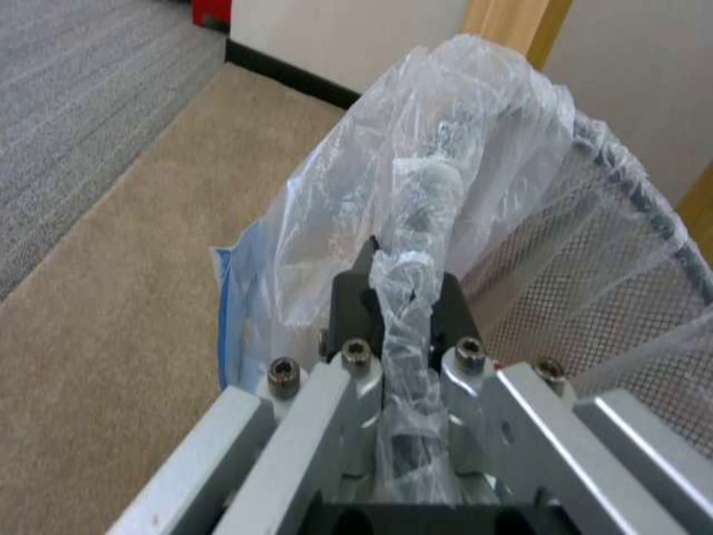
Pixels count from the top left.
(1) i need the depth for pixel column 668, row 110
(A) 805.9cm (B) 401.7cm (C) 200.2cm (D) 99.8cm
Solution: D
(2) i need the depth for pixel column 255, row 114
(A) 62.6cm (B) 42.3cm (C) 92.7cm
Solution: C
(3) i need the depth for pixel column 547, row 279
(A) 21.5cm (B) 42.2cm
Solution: A
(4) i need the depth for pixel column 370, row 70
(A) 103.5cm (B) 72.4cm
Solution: A
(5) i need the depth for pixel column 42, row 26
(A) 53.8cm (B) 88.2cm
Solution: B
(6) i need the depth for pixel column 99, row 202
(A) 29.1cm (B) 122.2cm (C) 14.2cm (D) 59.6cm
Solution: D
